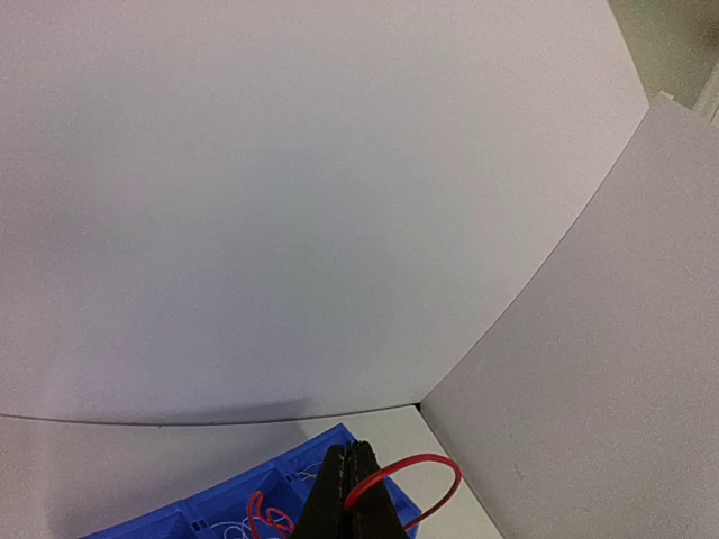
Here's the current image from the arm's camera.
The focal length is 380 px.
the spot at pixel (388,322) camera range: 63 centimeters.
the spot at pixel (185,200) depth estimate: 34 centimeters.
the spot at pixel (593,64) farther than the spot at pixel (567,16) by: 8 centimeters.
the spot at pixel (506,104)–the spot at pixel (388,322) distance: 39 centimeters.
